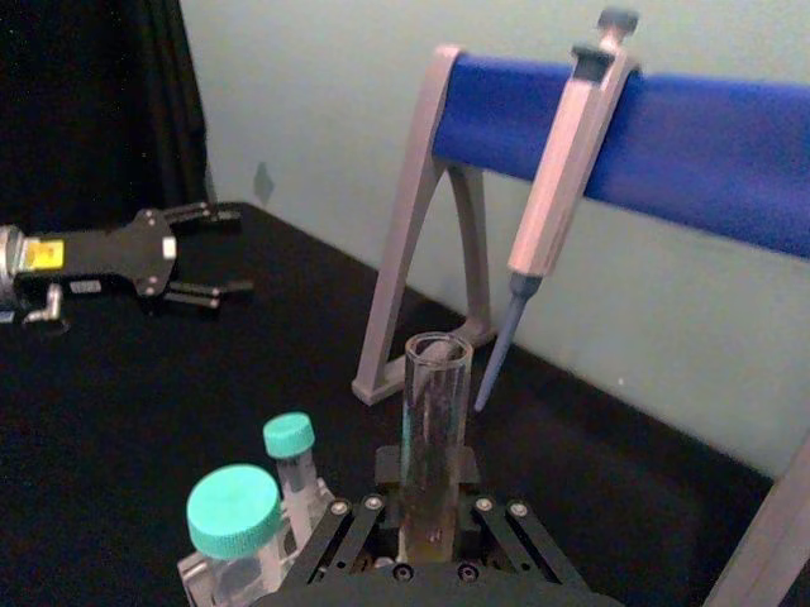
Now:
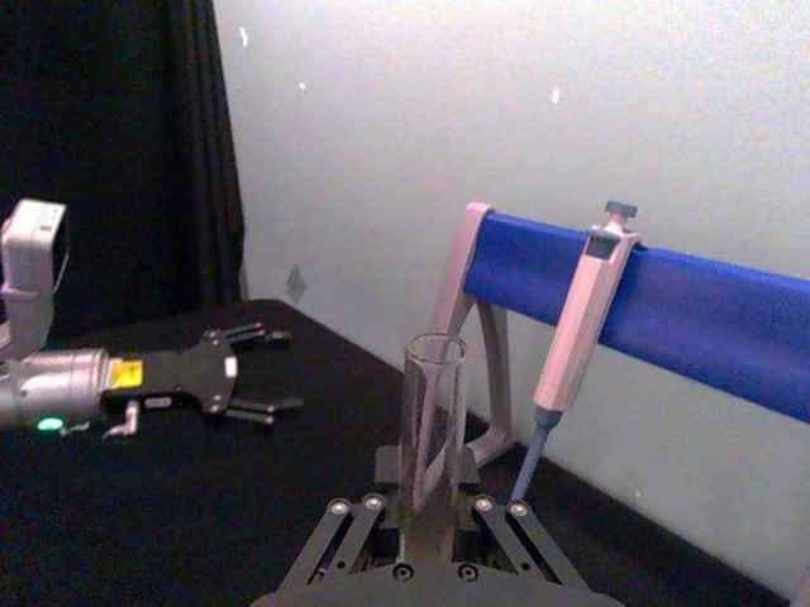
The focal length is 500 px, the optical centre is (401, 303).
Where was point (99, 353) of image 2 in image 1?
[7, 230]
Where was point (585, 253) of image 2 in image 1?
[571, 79]
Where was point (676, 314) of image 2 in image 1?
[678, 151]
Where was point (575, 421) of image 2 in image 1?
[555, 303]
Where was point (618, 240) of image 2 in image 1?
[612, 59]
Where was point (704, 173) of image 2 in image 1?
out of view
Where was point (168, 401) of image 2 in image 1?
[97, 286]
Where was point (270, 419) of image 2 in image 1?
[214, 302]
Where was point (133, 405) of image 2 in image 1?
[55, 289]
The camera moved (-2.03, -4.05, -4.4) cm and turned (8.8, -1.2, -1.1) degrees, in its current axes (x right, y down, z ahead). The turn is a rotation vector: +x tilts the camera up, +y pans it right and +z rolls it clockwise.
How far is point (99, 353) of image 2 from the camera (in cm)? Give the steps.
Match in image 1: (7, 230)
Lens distortion: small
With the camera's turn undone = (7, 230) rotated by (-8.8, 1.2, 1.1) degrees = (29, 301)
Disparity in x = 29 − 99 = -70 px
Pixels from centre = 29 − 401 = -372 px
Depth = (focal length × move right − pixels from centre × move ahead) / disparity = (500 × (-2.03) − (-372) × (-4.4)) / (-70) = (-1015 − 1636.8) / (-70) = -2651.8 / (-70) = 37.9 cm
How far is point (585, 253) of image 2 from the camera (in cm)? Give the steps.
Match in image 1: (571, 79)
Lens distortion: small
With the camera's turn undone = (571, 79) rotated by (-8.8, 1.2, 1.1) degrees = (577, 168)
Disparity in y = 168 − 253 = -85 px
Pixels from centre = 168 − 303 = -135 px
Depth = (focal length × move down − pixels from centre × move ahead) / disparity = (500 × (-4.05) − (-135) × (-4.4)) / (-85) = (-2025 − 594) / (-85) = -2619 / (-85) = 30.8 cm
